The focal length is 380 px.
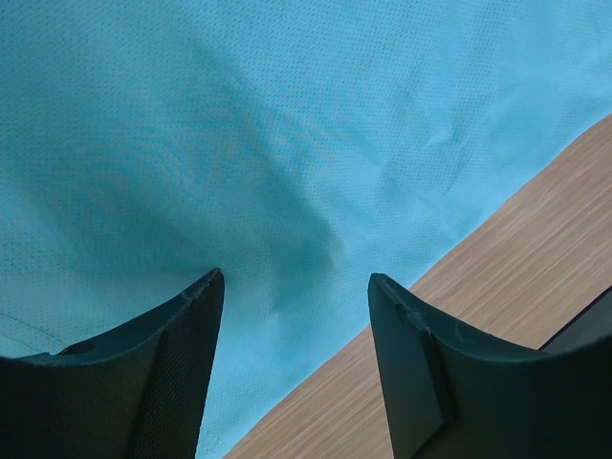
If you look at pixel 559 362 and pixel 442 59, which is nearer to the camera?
pixel 559 362

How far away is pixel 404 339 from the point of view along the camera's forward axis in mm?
100

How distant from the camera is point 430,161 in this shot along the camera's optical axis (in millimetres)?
177

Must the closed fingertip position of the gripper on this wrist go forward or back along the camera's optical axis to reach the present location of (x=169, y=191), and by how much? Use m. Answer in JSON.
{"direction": "back", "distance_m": 0.019}

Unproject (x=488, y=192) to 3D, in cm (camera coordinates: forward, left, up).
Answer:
(20.0, -9.7, 2.1)

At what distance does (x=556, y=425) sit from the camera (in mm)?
47

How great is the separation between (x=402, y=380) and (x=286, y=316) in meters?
0.09

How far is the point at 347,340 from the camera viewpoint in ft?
0.67

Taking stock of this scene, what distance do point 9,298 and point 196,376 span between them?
0.07m

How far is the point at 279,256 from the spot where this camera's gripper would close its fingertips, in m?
0.02

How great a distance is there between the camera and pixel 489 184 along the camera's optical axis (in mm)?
197

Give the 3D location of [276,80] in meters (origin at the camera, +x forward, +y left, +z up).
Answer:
(0.130, 0.010, 0.052)

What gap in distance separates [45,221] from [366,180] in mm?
121

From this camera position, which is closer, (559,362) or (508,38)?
(559,362)

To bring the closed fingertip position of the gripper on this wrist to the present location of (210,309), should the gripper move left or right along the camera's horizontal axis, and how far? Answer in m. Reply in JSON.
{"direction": "left", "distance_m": 0.029}

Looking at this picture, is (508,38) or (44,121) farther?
(508,38)

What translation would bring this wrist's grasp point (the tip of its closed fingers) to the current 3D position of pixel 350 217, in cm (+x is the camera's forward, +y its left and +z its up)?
(2.2, -2.3, 2.5)

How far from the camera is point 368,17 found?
135 millimetres

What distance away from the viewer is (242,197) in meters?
0.14

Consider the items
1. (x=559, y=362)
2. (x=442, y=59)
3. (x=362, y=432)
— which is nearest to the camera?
(x=559, y=362)

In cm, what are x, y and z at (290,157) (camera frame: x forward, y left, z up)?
(14.5, 0.6, 2.9)

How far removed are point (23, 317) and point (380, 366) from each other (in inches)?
4.85

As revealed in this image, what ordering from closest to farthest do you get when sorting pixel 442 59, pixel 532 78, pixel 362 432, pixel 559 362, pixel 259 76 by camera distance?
pixel 559 362
pixel 259 76
pixel 442 59
pixel 532 78
pixel 362 432

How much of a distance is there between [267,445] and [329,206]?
0.488 feet

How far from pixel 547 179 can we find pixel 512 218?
32 millimetres

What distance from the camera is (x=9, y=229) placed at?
0.11m

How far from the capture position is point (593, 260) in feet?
1.00
